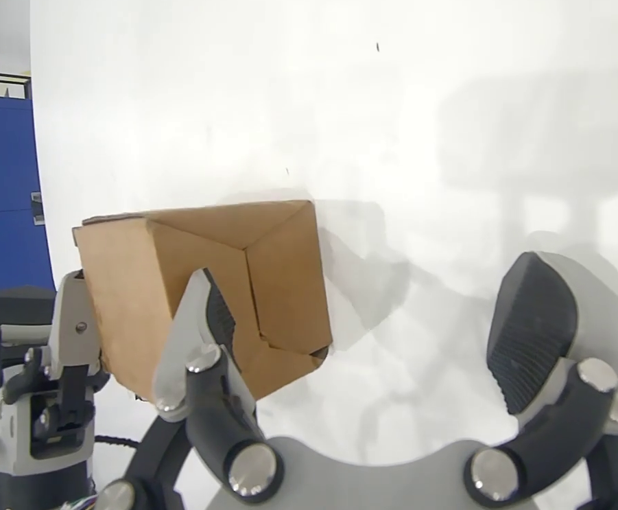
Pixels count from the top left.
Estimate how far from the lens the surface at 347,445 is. About 19.1 cm.
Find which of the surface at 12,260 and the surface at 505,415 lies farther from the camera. The surface at 12,260.
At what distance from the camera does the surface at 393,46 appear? About 12.9 cm.
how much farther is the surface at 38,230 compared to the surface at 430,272 About 91.9 cm.
